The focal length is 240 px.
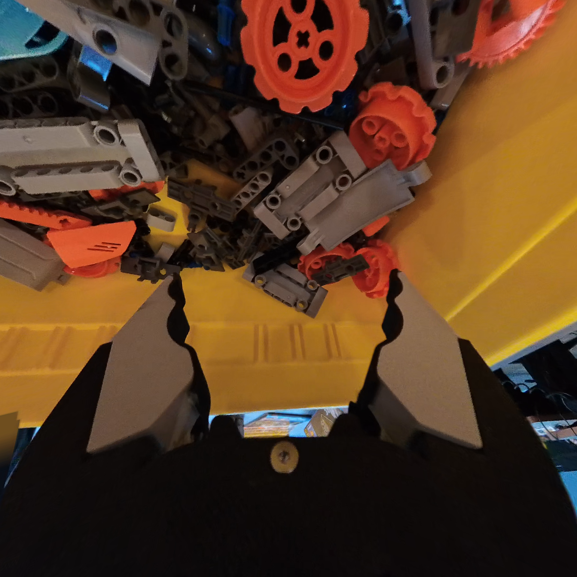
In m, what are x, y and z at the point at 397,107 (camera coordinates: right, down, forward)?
(0.041, -0.069, 0.092)

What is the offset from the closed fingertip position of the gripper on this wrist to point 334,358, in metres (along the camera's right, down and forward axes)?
(0.031, 0.058, 0.002)

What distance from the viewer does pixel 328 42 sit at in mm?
81

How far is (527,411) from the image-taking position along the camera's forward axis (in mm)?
1332

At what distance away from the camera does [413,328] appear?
8.8 cm

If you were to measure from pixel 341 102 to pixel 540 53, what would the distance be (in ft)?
0.21

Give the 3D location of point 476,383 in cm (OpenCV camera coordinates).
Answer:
(5.4, 2.7, 6.9)

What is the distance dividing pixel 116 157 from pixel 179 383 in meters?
0.10

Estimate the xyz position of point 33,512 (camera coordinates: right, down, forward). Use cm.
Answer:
(-4.8, 4.2, 4.6)

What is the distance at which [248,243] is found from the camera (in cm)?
15.3

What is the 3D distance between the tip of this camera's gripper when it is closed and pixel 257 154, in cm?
6.6

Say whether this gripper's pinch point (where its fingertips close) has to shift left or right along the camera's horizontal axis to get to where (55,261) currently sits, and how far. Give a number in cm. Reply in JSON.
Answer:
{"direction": "left", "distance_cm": 13.4}

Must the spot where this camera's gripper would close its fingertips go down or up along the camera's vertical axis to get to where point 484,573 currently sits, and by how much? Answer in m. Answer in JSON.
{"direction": "down", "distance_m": 0.057}

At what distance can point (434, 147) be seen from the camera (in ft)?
0.40

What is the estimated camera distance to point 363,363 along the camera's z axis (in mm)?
156

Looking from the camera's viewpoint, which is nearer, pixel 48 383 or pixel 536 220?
pixel 536 220

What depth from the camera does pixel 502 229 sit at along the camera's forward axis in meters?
0.09

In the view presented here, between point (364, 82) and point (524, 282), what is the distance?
3.93 inches

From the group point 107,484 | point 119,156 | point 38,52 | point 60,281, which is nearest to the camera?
point 107,484

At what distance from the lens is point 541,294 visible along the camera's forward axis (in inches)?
3.31

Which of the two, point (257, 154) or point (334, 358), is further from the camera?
point (334, 358)

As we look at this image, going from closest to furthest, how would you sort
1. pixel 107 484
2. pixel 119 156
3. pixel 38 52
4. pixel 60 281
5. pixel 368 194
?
pixel 107 484 → pixel 38 52 → pixel 119 156 → pixel 368 194 → pixel 60 281

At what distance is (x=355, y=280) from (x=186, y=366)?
131 mm

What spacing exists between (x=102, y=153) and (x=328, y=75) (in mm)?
92

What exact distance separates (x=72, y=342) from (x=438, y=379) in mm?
181

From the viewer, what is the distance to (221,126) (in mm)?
102

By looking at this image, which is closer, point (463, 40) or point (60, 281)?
point (463, 40)
